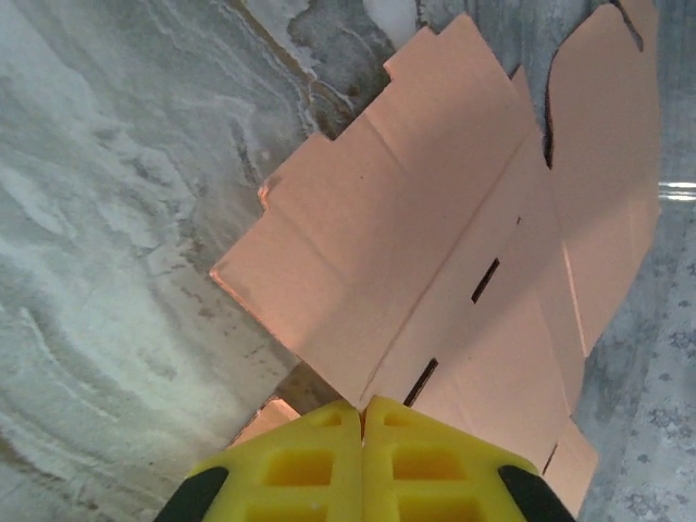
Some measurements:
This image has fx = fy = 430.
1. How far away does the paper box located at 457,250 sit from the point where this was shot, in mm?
126 mm
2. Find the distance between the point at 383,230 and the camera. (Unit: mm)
102 mm
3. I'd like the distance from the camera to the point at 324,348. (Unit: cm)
9.3 cm
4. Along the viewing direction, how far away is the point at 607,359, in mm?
347 mm
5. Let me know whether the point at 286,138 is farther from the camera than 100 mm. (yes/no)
no
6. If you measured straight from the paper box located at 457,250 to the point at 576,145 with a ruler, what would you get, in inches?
4.5 in
